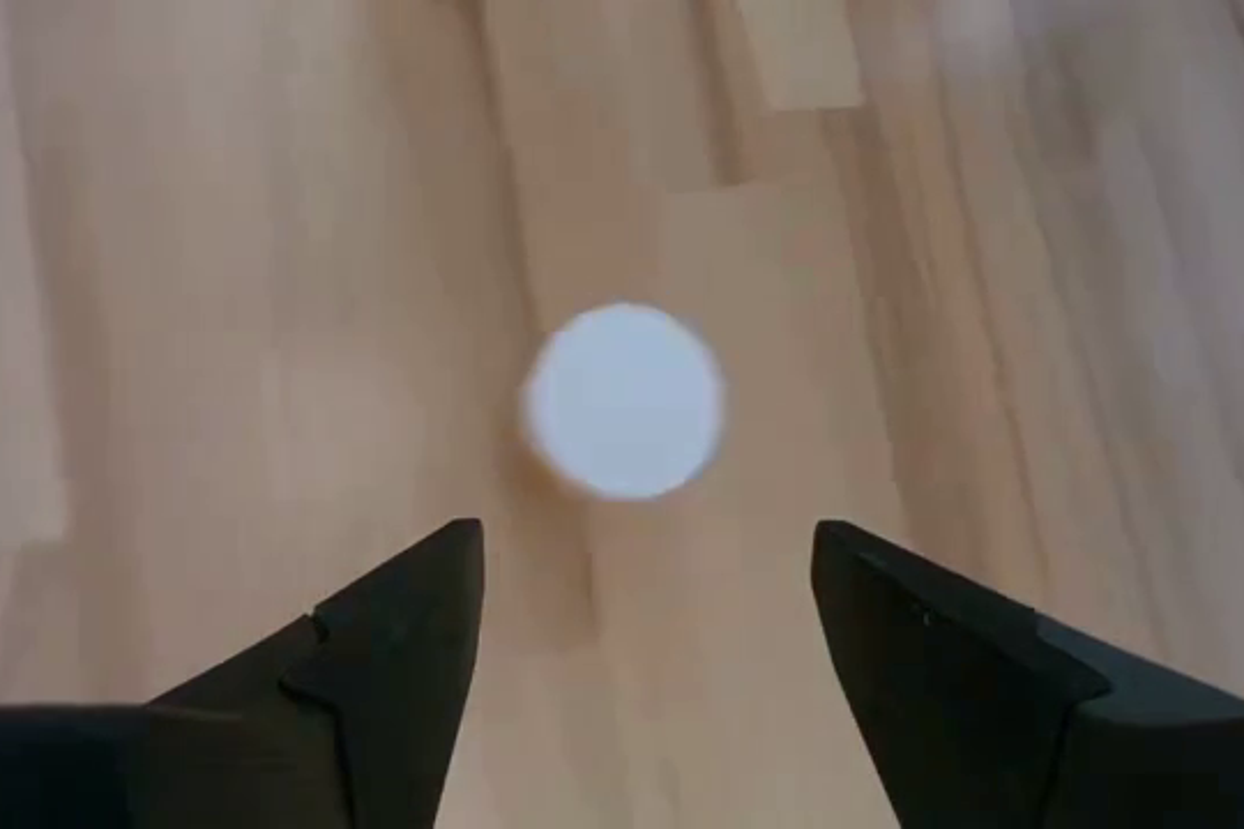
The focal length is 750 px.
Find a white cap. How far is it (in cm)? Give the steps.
Pixel: (625, 401)
Endpoints: (524, 401), (722, 401)
Apparent size = 722 − 524 = 198 px
Physical size ≈ 4.6 cm
Depth = focal length × physical size ÷ apparent size = 750 × 4.6 ÷ 198 = 17.4 cm
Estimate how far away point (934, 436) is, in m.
0.259
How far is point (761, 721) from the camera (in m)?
0.234
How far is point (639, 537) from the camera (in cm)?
23.3
